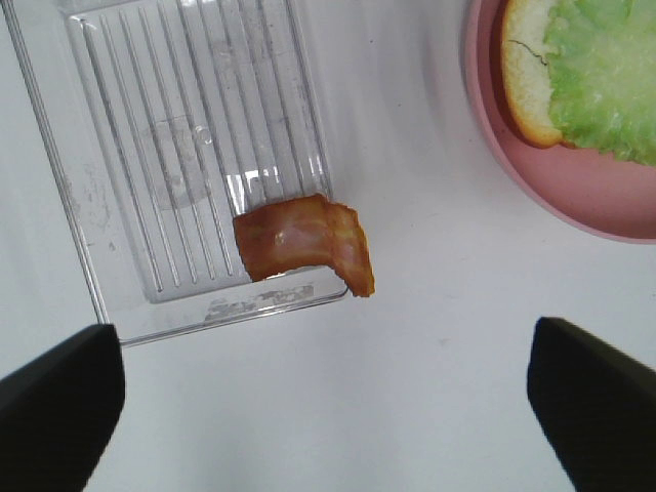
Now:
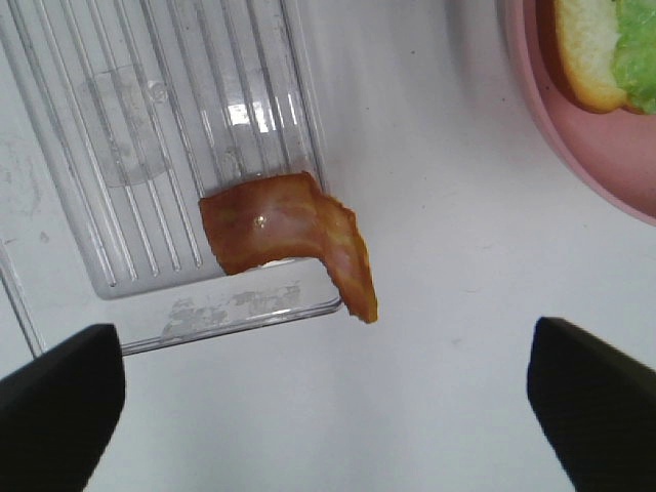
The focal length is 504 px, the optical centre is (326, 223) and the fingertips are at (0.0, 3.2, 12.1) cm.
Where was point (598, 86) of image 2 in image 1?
[539, 127]
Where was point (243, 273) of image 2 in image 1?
[266, 279]
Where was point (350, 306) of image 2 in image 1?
[353, 290]
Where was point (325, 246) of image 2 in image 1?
[333, 248]
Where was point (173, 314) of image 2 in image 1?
[211, 308]
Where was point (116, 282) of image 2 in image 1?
[162, 288]
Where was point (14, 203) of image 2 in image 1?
[93, 217]
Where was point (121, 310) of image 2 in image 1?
[165, 311]
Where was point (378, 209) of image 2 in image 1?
[376, 227]
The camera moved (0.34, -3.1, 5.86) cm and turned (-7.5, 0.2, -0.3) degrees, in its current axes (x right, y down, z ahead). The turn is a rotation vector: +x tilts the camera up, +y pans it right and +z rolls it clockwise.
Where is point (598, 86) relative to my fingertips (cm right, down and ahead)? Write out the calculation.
In image 1: (539, 127)
Lens distortion: small
With the camera's turn undone = (539, 127) rotated by (7.5, -0.2, 0.3) degrees = (545, 58)
Disparity in x = 545 - 598 = -53 px
Pixels from centre = 545 - 326 = 219 px
Depth = (focal length * move right - pixels from centre * move ahead) / disparity = (504 * 0.34 - 219 * 5.86) / (-53) = (171.36 - 1283.34) / (-53) = -1111.98 / (-53) = 21.0 cm
Right of the camera: about 11.2 cm
Down from the camera: about -5.6 cm
Offset = (right, down, depth) - fingertips = (11.2, -5.6, 21.0) - (0.0, 3.2, 12.1) = (11.2, -8.8, 8.9) cm
Is that point where the fingertips would close? no
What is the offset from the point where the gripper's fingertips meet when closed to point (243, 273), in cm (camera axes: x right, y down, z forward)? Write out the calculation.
In image 1: (266, 279)
Lens distortion: small
With the camera's turn undone = (266, 279) rotated by (7.5, -0.2, 0.3) degrees = (264, 212)
Disparity in y = 212 - 273 = -61 px
Pixels from centre = 212 - 223 = -11 px
Depth = (focal length * move down - pixels from centre * move ahead) / disparity = (504 * (-3.1) - (-11) * 5.86) / (-61) = (-1562.4 - (-64.46)) / (-61) = -1497.94 / (-61) = 24.6 cm
Right of the camera = (x - centre x) * depth / focal length = (243 - 326) * 24.6 / 504 = -4.1 cm
Down from the camera = (y - centre y) * depth / focal length = (273 - 223) * 24.6 / 504 = 2.4 cm
Offset = (right, down, depth) - fingertips = (-4.1, 2.4, 24.6) - (0.0, 3.2, 12.1) = (-4.1, -0.8, 12.5) cm
Is that point where the fingertips would close? no
